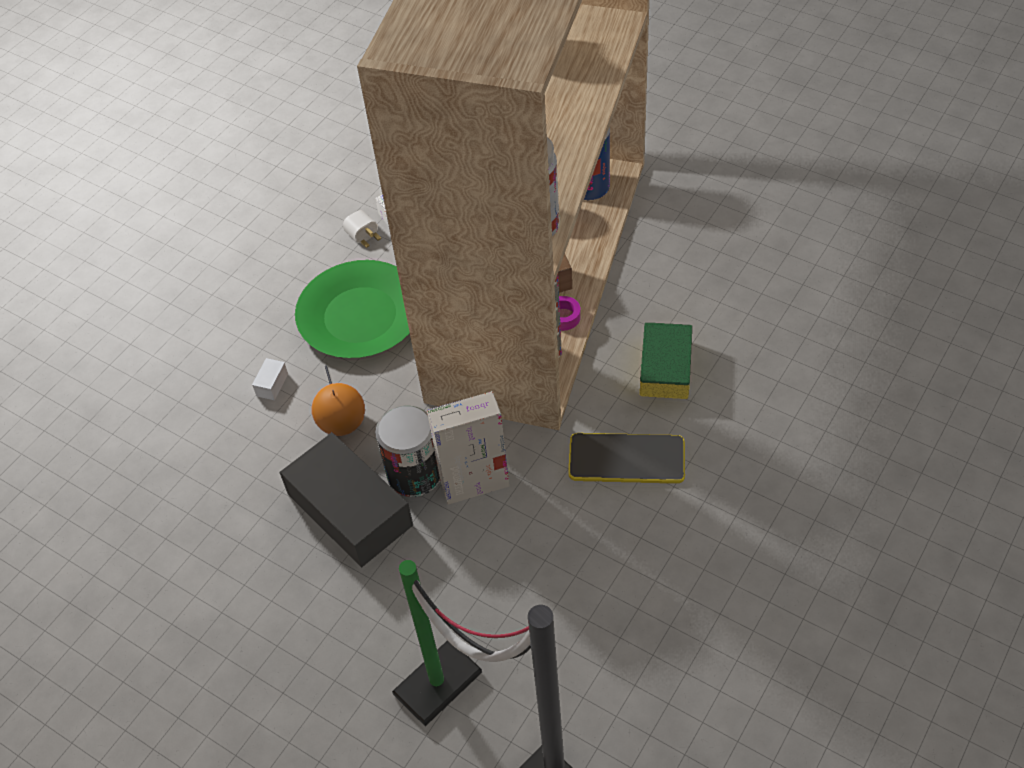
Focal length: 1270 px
What's the grasp width for the box seen at [347, 499]? Roughly is fine.
0.1m
So how far away from us is the box seen at [347, 499] in this picture? Roughly is fine.
1.6m
Could you tell me whether the can seen at [408, 451] would fit into a gap 0.03m wide?
no
